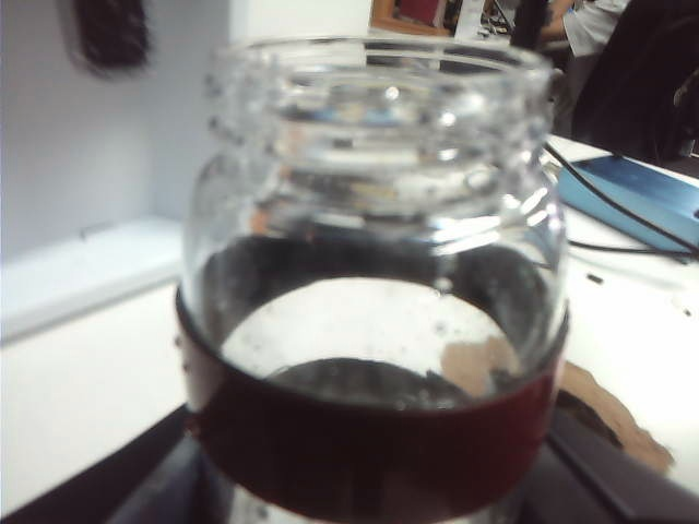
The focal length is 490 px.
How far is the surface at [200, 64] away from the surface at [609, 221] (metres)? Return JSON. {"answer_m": 0.379}
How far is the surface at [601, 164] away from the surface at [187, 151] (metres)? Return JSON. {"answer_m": 0.402}
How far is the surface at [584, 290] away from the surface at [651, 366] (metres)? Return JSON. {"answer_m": 0.074}
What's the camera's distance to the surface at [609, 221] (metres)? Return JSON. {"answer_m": 0.463}
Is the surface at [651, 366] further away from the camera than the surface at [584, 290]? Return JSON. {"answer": false}
